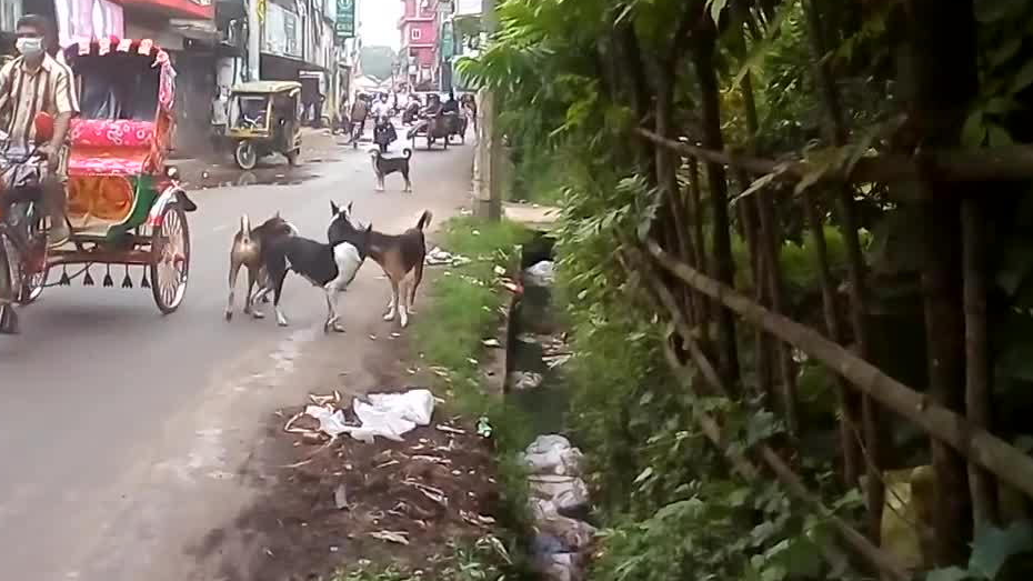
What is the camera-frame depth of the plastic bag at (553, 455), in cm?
627.0
